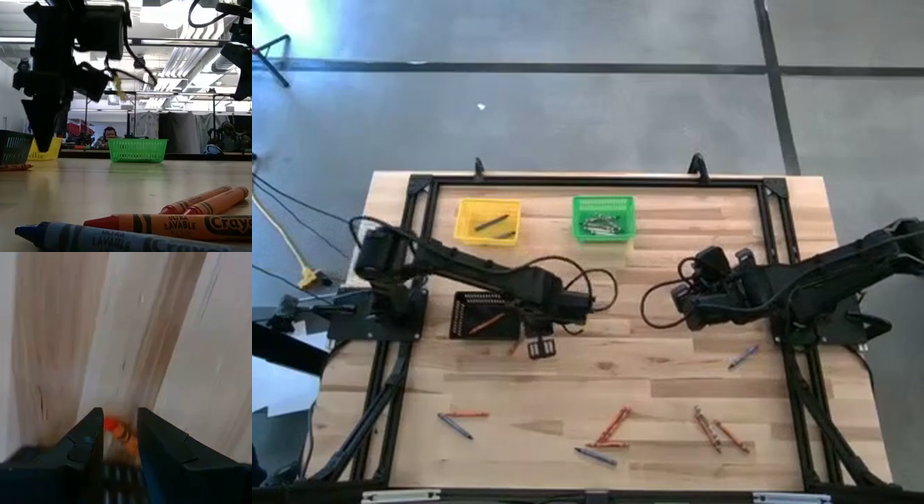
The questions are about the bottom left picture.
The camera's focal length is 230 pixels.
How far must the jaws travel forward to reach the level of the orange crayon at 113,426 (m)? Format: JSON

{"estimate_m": 0.023}

